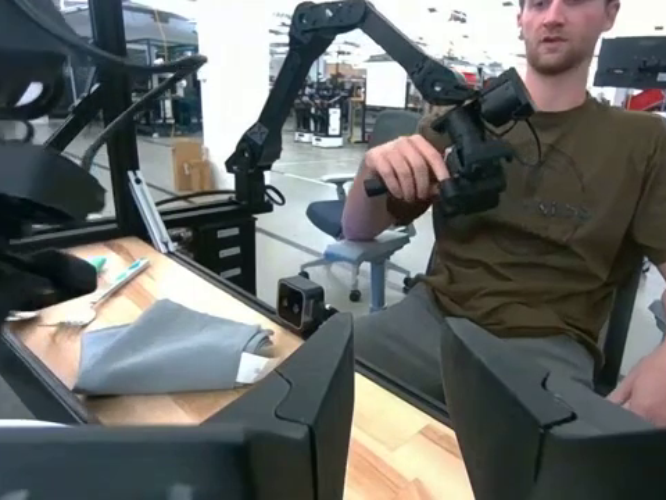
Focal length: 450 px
<question>From the camera's viewpoint, is pixel column 254, row 320 closer in than pixel column 382, row 450? Reply YES or NO.</question>
<answer>NO</answer>
<question>What depth does the camera see pixel column 576, row 353 at in centimeters?</question>
<answer>60.3</answer>
<question>Which is closer to where the photo was taken from, pixel column 158, row 420 or pixel column 529, row 143?</question>
<answer>pixel column 158, row 420</answer>
<question>Relative to the camera, is pixel column 580, row 25 nearer than pixel column 17, row 402? Reply YES or NO.</question>
<answer>NO</answer>
<question>I want to know how far pixel column 382, row 450 is from pixel column 17, row 402. (in centimeters)</question>
<answer>29.6</answer>
